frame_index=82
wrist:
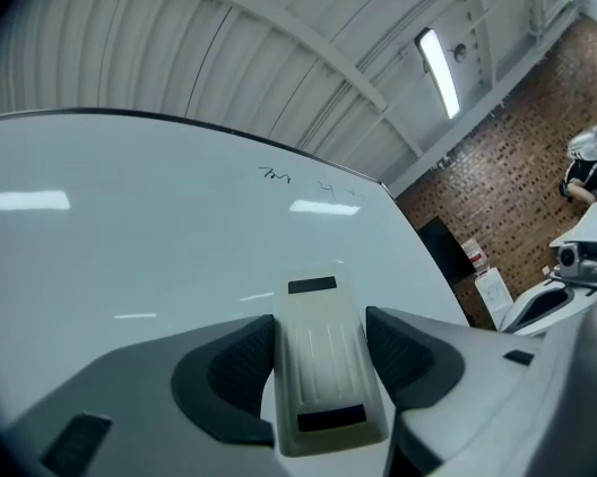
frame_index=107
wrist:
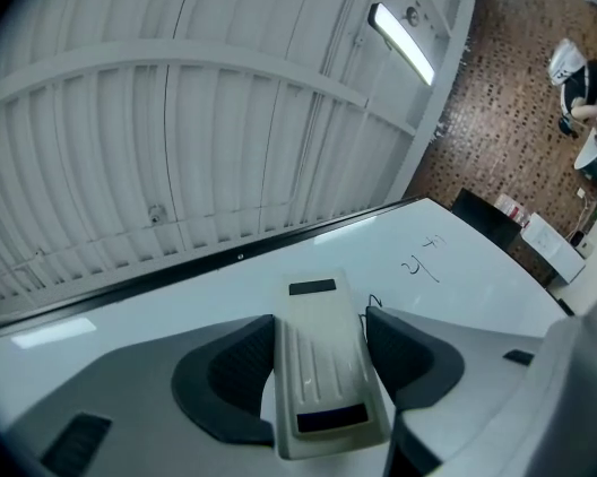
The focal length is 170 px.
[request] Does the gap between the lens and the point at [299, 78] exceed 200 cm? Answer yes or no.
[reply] No.
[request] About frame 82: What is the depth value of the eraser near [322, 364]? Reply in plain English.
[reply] Estimated at 7.5 cm.
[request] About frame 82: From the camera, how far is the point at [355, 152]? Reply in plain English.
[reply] The point at [355, 152] sits about 186.9 cm away.
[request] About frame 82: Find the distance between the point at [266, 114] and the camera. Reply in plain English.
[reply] The point at [266, 114] sits about 121.1 cm away.
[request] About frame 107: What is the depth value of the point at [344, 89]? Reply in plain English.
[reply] Estimated at 103.7 cm.
